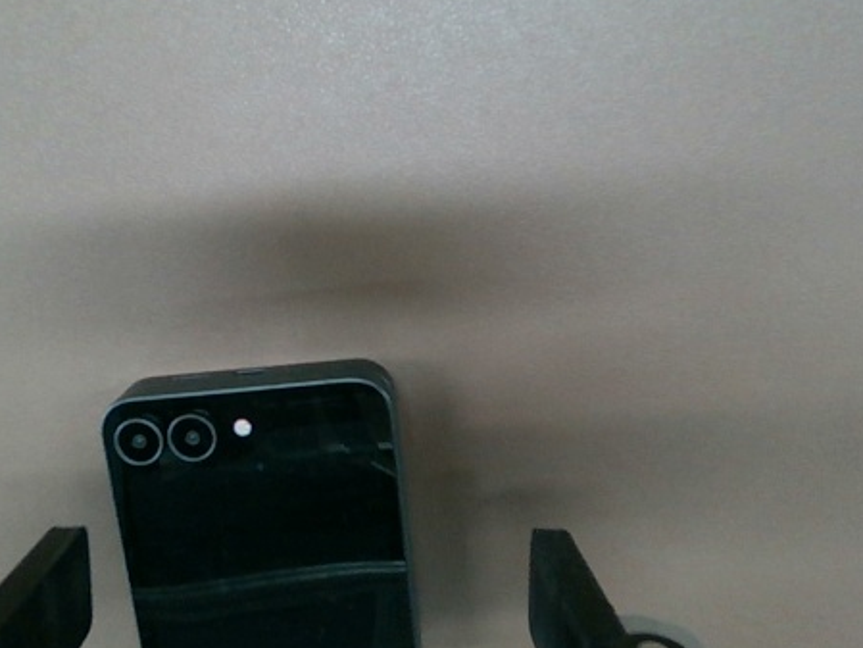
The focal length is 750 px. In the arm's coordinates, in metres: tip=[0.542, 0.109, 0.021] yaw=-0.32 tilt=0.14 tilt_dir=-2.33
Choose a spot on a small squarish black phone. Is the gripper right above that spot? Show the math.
Small squarish black phone: pixel (262, 535)
Where the gripper would land: (319, 503)
Error right in the picture ≈ -0.015 m
Error up in the picture ≈ -0.009 m
Picture right, in the arm's axes = (cos(yaw), sin(yaw)) = (cos(-0.32), sin(-0.32)) = (0.949, -0.315)
Picture up, in the arm's axes = (-sin(yaw), cos(yaw)) = (0.315, 0.949)
Move = error right × picture right + error up × picture up = -0.015 × (0.949, -0.315) + (-0.009) × (0.315, 0.949) = (-0.017, -0.004) m
New position = tip + move = (0.542, 0.109) + (-0.017, -0.004) = (0.525, 0.105) m
Distance to move = √((-0.017)² + (-0.004)²) = 0.017 m
Lined up (within 0.02 m)? 0.017 < 0.02, so yes
